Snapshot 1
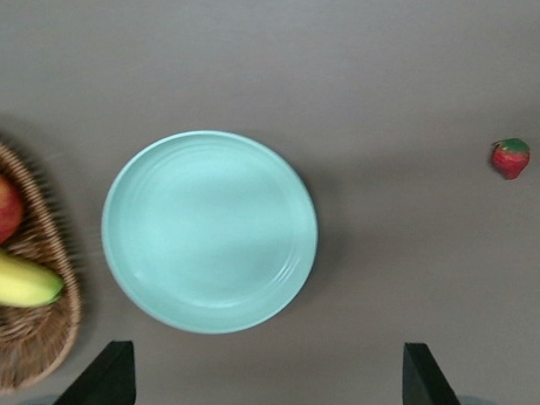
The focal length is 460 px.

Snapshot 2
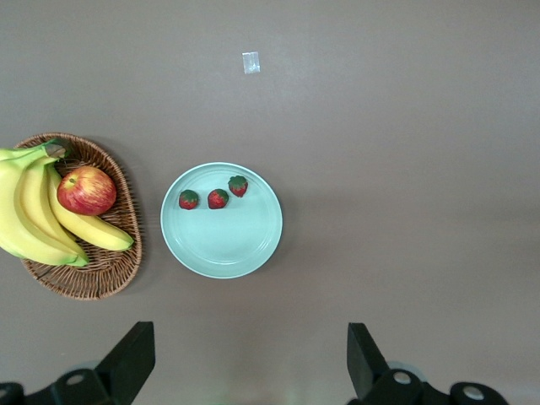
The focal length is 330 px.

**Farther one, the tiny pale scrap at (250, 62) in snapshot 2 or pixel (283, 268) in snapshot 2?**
Pixel (283, 268) in snapshot 2

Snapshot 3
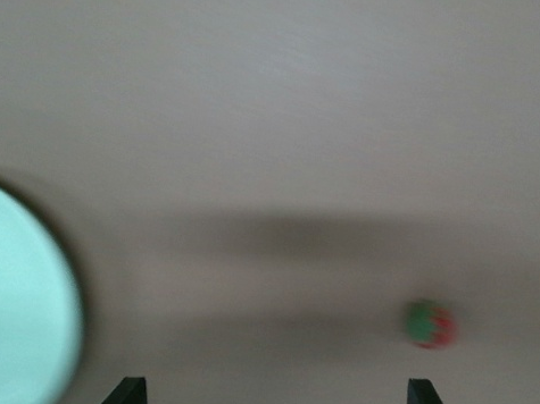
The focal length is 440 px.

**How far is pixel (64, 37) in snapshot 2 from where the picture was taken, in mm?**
Around 489 millimeters

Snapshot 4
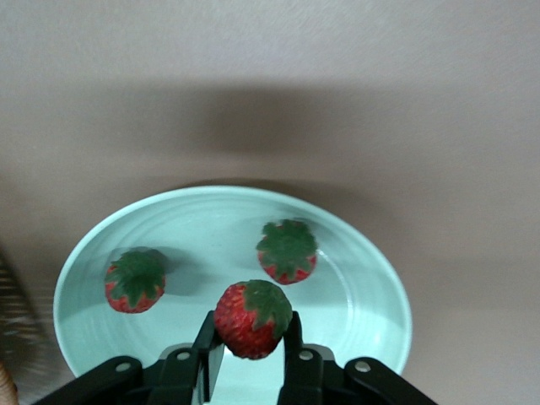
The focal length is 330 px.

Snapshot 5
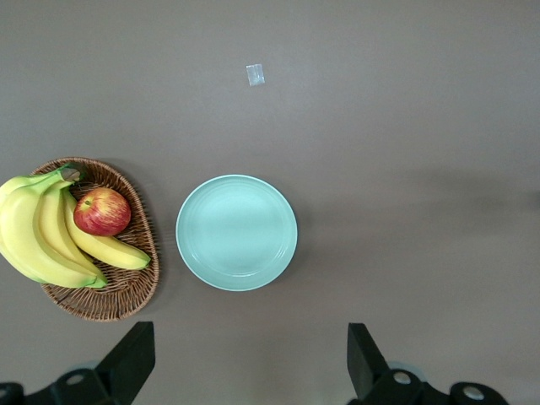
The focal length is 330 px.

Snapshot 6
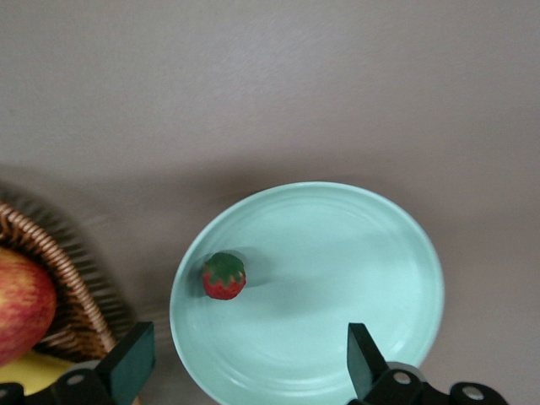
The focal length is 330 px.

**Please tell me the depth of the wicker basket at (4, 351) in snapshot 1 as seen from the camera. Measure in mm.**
Around 488 millimeters

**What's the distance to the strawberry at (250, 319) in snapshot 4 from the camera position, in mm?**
Around 134 millimeters

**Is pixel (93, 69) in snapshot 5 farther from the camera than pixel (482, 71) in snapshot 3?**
Yes

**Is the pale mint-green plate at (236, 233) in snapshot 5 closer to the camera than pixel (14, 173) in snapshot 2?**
No

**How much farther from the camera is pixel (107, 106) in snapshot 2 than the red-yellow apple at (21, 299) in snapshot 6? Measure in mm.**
326 millimeters

